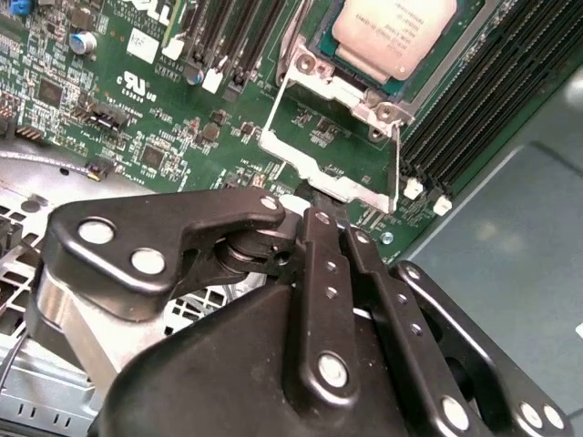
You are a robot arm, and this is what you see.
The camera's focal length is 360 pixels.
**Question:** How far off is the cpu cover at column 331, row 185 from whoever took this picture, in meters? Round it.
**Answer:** That's 0.16 meters.

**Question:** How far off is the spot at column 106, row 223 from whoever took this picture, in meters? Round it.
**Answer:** That's 0.07 meters.

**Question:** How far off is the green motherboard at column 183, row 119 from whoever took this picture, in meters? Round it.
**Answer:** That's 0.19 meters.

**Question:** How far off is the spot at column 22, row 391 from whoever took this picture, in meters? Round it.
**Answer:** That's 0.19 meters.

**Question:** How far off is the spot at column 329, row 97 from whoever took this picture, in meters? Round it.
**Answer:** That's 0.17 meters.

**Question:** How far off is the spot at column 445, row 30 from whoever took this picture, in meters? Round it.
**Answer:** That's 0.16 meters.

